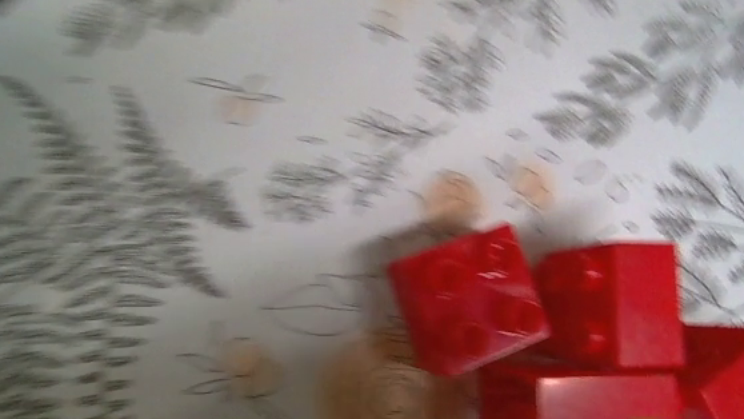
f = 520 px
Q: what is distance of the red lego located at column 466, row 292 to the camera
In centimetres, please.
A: 12.9 cm
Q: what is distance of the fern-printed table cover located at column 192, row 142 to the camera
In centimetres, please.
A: 13.9 cm
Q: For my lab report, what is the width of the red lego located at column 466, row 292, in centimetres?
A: 3.4 cm
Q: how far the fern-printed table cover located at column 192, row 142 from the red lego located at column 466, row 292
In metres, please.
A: 0.082 m
